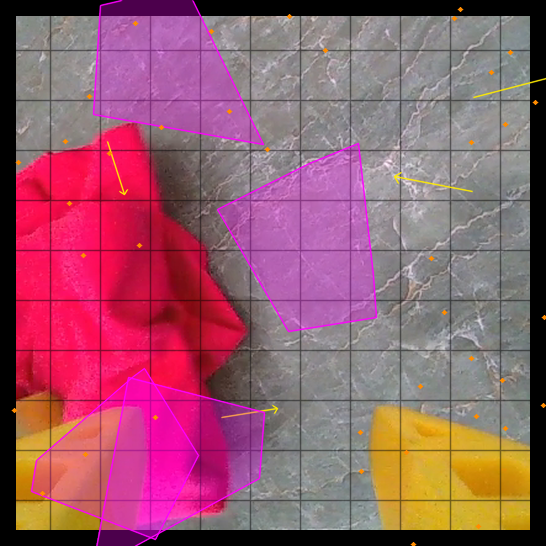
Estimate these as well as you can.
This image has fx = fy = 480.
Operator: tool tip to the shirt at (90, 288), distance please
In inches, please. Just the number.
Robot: 4.5
